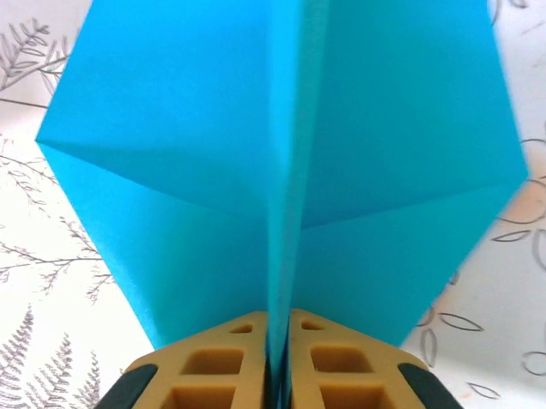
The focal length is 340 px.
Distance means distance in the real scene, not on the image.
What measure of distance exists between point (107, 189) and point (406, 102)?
8.4cm

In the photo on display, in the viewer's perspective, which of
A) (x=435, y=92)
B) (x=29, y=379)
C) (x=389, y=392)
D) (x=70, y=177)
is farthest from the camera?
(x=29, y=379)

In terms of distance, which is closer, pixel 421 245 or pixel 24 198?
pixel 421 245

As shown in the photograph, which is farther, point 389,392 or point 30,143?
point 30,143

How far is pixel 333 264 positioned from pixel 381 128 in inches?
1.46

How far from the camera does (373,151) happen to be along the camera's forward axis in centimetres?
8.5

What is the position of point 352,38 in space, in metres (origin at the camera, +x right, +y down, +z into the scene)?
(0.019, -0.041, 0.082)

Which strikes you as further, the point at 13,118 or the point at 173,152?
the point at 13,118

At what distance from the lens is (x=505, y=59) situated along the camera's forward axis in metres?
0.07

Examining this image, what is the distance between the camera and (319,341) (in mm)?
73

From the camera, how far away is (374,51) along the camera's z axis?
8.2 cm

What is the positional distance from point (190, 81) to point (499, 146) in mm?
79

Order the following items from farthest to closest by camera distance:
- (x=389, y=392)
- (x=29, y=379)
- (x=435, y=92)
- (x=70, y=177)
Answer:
(x=29, y=379) → (x=70, y=177) → (x=435, y=92) → (x=389, y=392)

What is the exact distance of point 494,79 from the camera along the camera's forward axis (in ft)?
0.25

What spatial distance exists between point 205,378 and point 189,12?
89mm

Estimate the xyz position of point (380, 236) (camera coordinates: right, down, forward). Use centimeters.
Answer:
(2.8, 0.8, 8.7)

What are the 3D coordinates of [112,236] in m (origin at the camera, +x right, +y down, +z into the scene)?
(-0.047, 0.009, 0.099)

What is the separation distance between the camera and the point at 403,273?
8.8cm

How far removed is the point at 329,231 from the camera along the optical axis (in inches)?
3.47

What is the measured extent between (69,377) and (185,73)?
0.12m

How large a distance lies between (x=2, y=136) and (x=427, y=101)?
0.443 ft

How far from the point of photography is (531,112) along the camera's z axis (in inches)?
2.95

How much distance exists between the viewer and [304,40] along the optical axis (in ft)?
0.27
